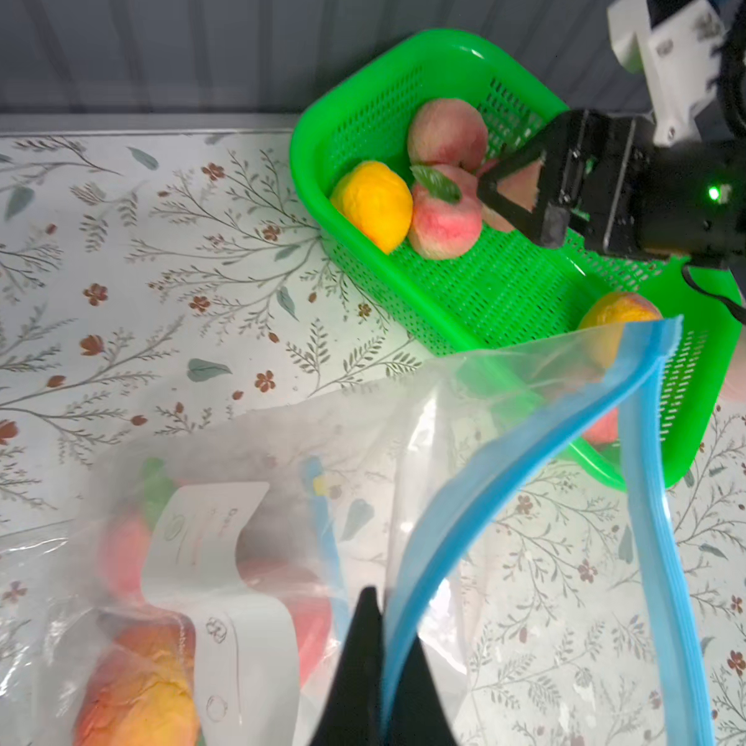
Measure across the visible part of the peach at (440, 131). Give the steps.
Physical span: about 7.2 cm
Edge pixels: (409, 127), (487, 138)
Apparent span = sqrt((487 - 409)^2 + (138 - 127)^2) = 79 px
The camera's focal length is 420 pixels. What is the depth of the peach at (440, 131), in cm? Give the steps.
Depth = focal length * physical span / apparent span = 420 * 7.2 / 79 = 38.3 cm
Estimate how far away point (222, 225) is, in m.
0.368
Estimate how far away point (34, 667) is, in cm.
24.9
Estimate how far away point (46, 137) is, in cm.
34.7
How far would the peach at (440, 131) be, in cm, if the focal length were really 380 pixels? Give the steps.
Depth = focal length * physical span / apparent span = 380 * 7.2 / 79 = 34.6 cm
